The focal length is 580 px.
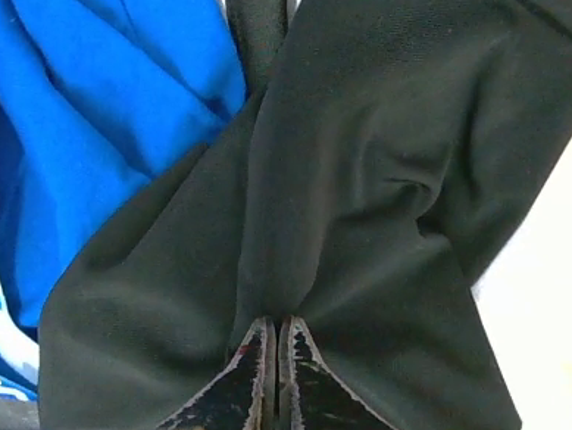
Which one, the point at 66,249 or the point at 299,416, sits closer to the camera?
the point at 299,416

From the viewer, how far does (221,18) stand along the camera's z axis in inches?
5.59

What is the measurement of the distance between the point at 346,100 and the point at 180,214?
1.91 inches

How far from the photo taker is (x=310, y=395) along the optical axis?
90 millimetres

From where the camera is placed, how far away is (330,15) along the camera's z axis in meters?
0.14

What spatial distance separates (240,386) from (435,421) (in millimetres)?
84

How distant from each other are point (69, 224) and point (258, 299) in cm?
5.2

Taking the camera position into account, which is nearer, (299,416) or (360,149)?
(299,416)

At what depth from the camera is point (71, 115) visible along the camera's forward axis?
141 millimetres

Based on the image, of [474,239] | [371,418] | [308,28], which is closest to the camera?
[371,418]

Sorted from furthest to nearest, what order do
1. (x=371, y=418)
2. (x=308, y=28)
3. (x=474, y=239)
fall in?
(x=474, y=239), (x=308, y=28), (x=371, y=418)

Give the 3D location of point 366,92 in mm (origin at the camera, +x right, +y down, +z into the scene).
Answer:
(19, -29, 139)

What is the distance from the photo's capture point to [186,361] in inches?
5.80

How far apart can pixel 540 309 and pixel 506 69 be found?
78 millimetres

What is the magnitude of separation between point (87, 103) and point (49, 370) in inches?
2.83

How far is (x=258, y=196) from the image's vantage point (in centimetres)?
13.5

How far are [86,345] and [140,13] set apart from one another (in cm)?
8.4

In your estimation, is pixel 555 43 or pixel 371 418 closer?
pixel 371 418

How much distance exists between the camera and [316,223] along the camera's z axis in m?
0.14

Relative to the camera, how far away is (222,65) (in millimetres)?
144

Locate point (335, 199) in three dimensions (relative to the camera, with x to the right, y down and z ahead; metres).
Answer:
(0.013, -0.004, 0.145)

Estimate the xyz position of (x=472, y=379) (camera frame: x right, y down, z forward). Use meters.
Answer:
(0.052, 0.046, 0.158)

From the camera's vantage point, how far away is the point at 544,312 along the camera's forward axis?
17.9 centimetres
